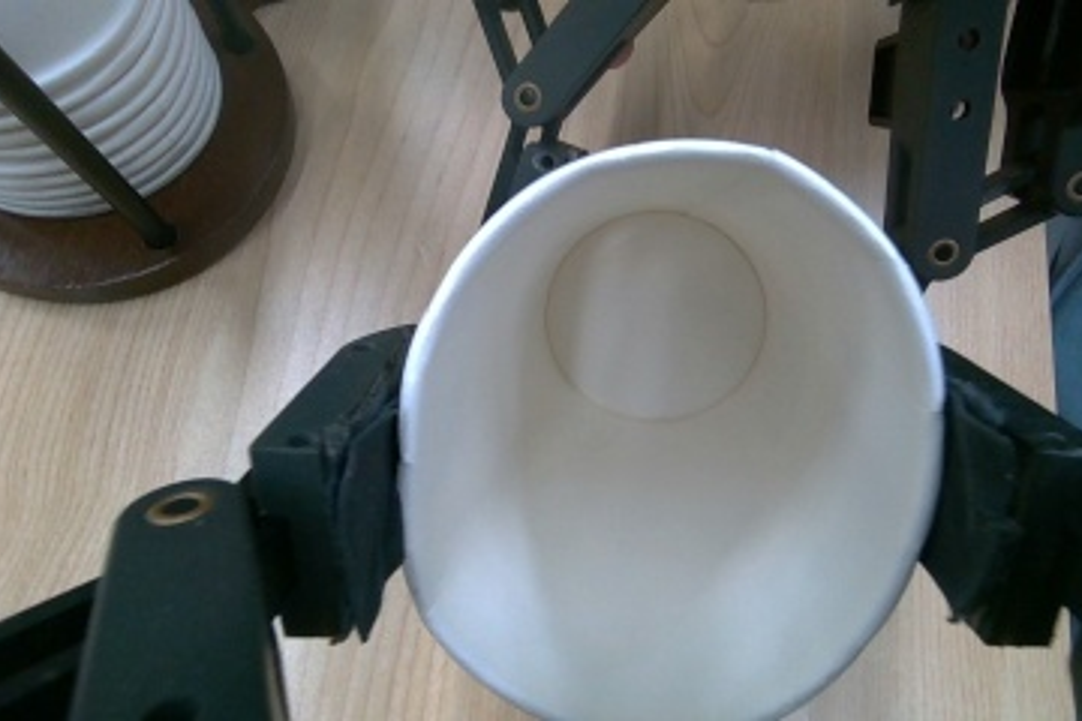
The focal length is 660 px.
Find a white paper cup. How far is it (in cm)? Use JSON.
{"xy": [671, 431], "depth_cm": 13.6}
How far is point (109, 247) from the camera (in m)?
0.170
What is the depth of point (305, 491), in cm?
6.5
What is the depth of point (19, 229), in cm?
16.7
